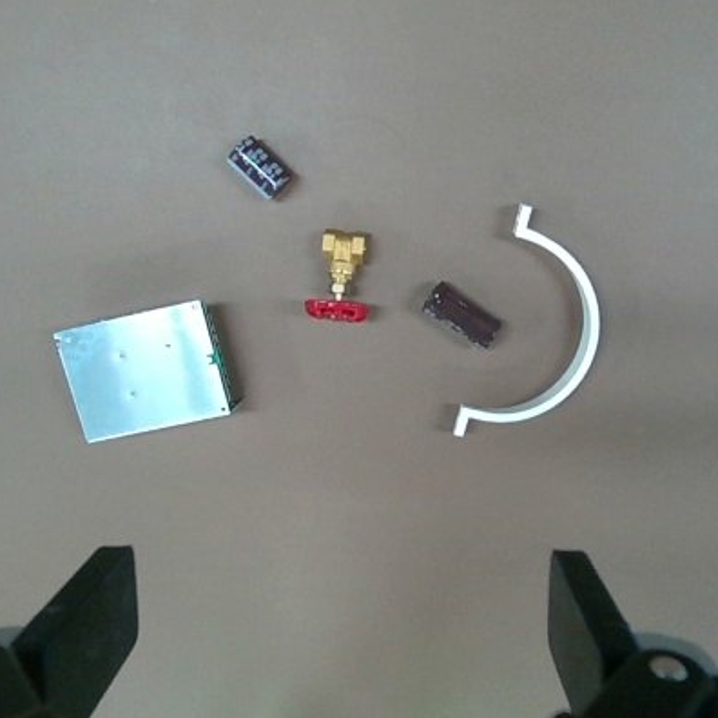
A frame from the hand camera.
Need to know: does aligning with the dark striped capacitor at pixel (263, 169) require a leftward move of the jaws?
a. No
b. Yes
b
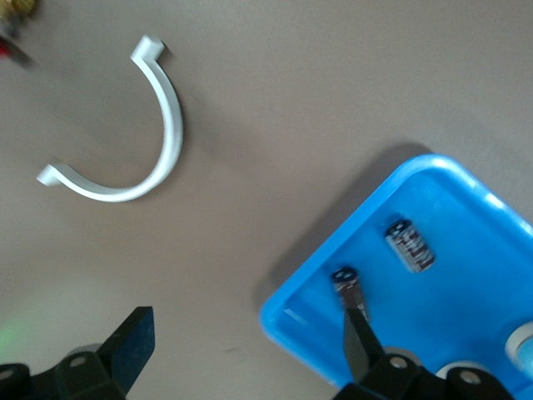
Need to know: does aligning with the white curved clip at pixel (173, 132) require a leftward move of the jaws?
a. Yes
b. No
a
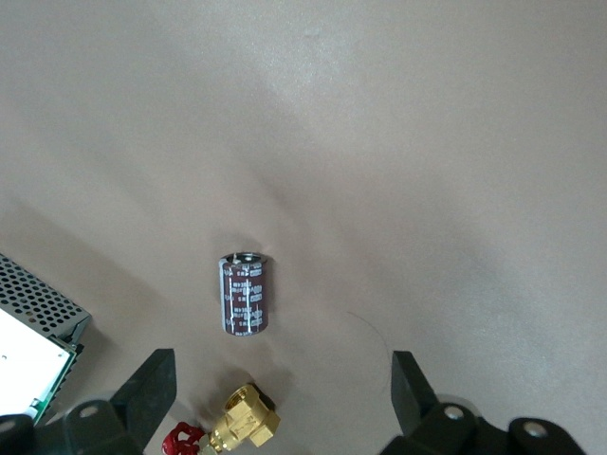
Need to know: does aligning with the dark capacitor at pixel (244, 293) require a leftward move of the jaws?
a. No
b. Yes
b
